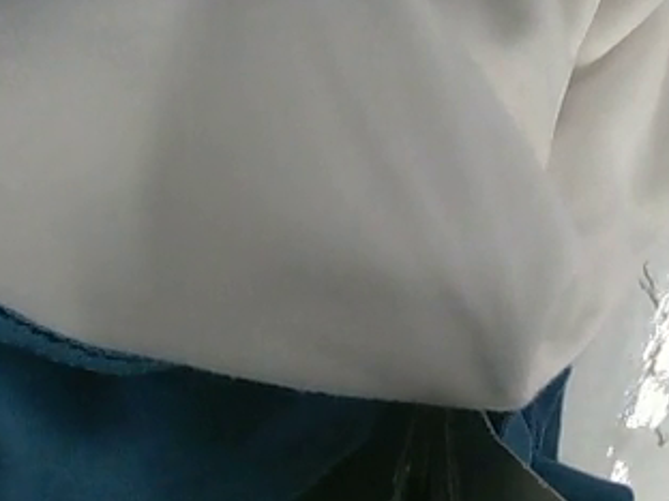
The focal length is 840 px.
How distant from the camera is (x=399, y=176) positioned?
0.085m

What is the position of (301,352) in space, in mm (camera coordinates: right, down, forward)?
(-3, 11, 93)

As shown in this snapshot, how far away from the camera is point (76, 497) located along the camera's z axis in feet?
0.443

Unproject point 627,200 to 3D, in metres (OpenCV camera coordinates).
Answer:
(0.046, -0.008, 0.128)

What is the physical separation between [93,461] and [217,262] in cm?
6.3

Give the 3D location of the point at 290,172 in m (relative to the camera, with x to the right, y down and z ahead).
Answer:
(-0.004, -0.008, 0.084)

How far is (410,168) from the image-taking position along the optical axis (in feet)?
0.278

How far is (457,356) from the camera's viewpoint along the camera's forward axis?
0.095m

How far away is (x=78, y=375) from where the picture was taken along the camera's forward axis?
0.135 meters

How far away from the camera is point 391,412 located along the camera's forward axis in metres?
0.121

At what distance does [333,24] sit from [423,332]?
3.4 centimetres

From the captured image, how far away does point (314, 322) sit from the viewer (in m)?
0.091

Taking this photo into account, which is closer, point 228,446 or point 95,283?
point 95,283

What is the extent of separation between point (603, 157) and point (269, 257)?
62mm

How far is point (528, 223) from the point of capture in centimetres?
9.0

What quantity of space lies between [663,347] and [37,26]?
12.6cm

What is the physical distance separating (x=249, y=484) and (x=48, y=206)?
0.069 m

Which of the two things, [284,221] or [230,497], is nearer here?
[284,221]

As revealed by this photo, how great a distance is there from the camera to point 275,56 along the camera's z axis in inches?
3.22

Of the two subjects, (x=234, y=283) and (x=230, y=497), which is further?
(x=230, y=497)
